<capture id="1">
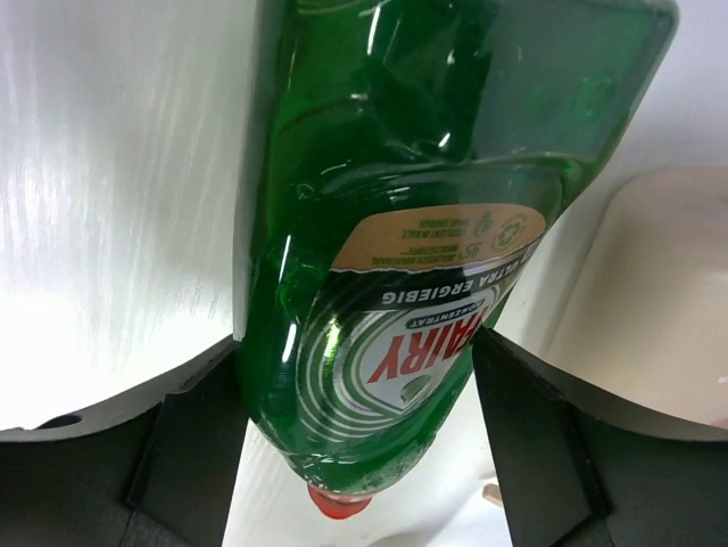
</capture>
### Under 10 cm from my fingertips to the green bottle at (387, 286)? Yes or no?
yes

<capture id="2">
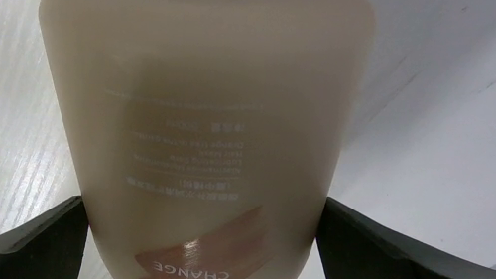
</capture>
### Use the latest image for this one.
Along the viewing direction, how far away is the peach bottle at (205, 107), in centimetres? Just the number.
8.3

